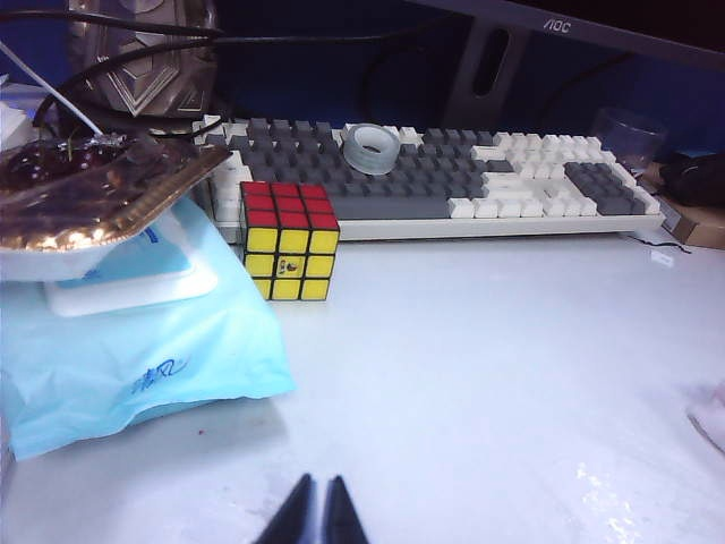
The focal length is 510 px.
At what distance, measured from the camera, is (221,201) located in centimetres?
36.0

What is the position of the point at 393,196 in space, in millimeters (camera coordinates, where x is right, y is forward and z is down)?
(17, 412, -62)

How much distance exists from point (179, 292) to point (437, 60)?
1.408 ft

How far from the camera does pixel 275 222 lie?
298 millimetres

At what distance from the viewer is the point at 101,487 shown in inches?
8.59

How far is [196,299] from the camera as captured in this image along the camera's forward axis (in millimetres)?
256

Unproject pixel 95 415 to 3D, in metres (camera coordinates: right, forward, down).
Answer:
(-0.113, 0.211, 0.058)

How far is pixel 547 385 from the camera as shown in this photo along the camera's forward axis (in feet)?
1.070

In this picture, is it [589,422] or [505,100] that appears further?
[505,100]

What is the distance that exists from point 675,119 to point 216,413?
681 mm

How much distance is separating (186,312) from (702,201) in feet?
1.877

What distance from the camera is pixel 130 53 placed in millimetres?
407

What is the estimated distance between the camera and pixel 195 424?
252 millimetres

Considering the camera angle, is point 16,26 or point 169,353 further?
point 16,26

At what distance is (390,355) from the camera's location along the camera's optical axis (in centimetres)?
31.8

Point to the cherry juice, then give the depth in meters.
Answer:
(85,195), 0.213 meters

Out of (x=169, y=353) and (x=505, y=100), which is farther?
(x=505, y=100)

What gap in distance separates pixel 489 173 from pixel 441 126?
117 millimetres
